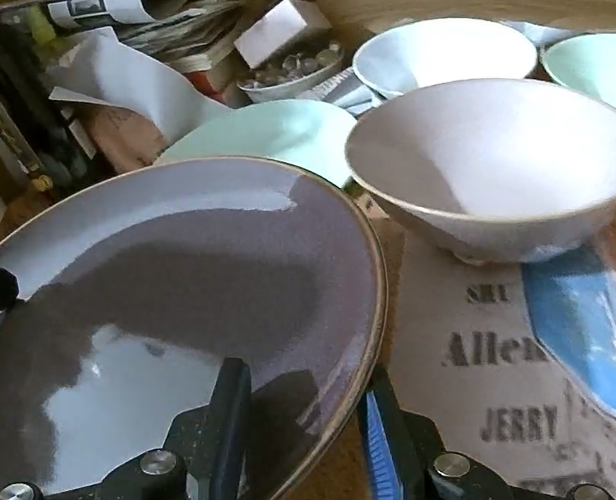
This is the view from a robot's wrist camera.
Does the spot at pixel (584, 455) fall at a range of less than 0.07 metres from the camera? (Y/N)
Answer:
N.
How much farther into the scene does the spot at pixel (441, 255) lie than the spot at pixel (524, 462)?
Answer:
0.095 metres.
Camera distance of the spot at pixel (473, 109)?
Answer:
0.275 metres.
From this vantage point, how far off is the spot at pixel (124, 498)?
Answer:
0.065 metres.
Can you estimate how far the spot at pixel (473, 372) is from the spot at pixel (124, 498)?
Answer:
0.152 metres.
